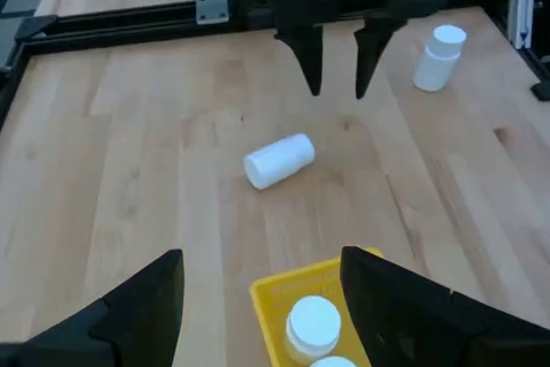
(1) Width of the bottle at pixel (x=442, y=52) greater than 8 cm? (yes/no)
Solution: No
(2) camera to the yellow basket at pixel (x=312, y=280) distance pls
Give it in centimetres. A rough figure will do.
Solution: About 34 cm
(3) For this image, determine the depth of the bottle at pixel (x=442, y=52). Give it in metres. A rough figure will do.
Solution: About 0.44 m
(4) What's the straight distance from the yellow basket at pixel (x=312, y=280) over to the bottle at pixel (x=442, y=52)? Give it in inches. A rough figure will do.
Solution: About 13 in
